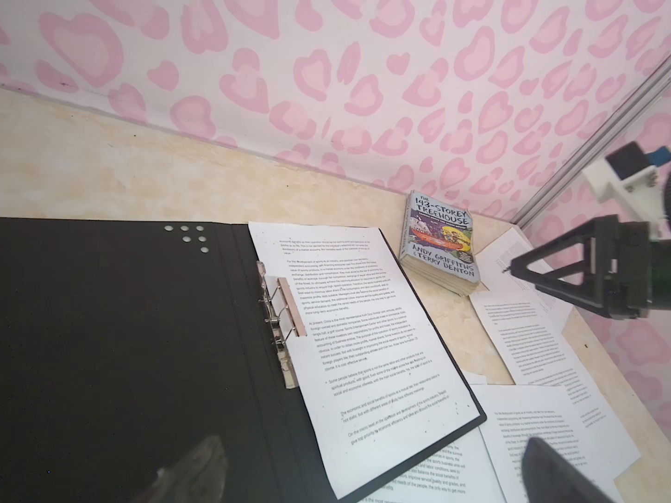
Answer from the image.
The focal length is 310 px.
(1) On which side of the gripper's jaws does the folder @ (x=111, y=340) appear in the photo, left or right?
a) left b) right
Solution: a
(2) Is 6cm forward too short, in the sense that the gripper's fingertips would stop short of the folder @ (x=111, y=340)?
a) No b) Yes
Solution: b
